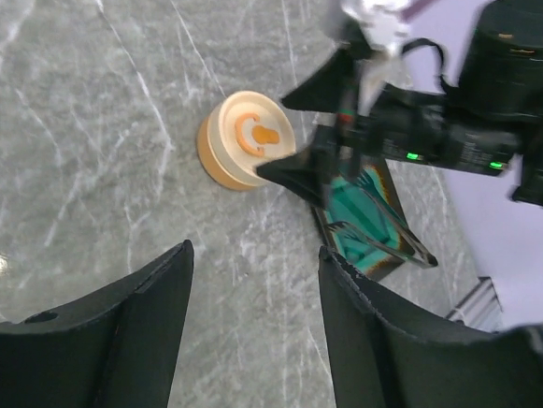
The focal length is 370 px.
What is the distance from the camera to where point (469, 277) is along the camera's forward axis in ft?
2.699

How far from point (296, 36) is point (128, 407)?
2.136ft

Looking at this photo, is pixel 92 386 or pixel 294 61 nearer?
pixel 92 386

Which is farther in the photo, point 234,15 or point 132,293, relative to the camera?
point 234,15

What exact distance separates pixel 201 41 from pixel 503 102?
40.8 centimetres

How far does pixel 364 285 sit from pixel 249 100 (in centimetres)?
39.3

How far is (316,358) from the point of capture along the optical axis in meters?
0.518

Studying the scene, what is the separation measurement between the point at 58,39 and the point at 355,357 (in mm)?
455

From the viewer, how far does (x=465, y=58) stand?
0.745 feet

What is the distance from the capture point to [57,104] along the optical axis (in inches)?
15.10

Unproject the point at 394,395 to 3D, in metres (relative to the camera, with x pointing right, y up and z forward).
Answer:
(0.021, -0.033, 0.062)

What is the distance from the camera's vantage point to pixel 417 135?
0.886 feet

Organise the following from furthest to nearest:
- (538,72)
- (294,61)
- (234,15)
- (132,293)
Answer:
(294,61) → (234,15) → (538,72) → (132,293)

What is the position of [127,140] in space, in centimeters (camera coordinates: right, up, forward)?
(-16.6, 7.3, 42.1)

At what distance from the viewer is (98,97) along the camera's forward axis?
41.0 cm

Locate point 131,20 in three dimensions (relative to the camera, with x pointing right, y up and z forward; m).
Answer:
(-0.175, 0.229, 0.455)

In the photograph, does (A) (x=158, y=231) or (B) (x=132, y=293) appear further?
(A) (x=158, y=231)

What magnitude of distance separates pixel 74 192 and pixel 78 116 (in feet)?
0.278

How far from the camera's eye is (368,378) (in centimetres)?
7.6

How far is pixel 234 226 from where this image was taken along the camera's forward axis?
1.581 ft

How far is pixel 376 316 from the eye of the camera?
3.08 inches

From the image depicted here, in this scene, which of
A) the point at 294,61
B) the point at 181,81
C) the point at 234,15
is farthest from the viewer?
the point at 294,61

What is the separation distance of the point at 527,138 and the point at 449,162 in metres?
0.051
